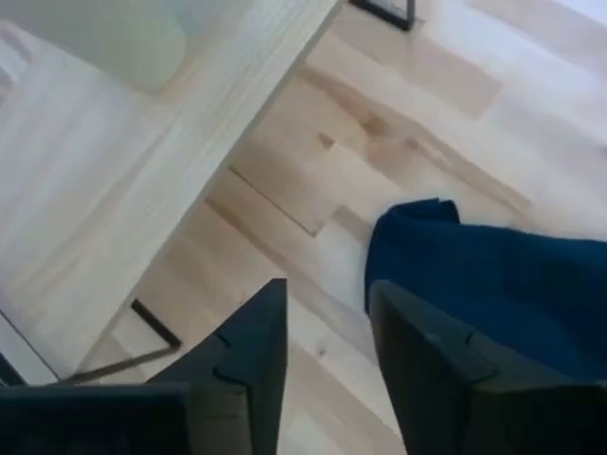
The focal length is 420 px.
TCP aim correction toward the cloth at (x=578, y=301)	Right: 206 millimeters, then down: 110 millimeters
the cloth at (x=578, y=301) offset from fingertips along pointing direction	183 millimeters
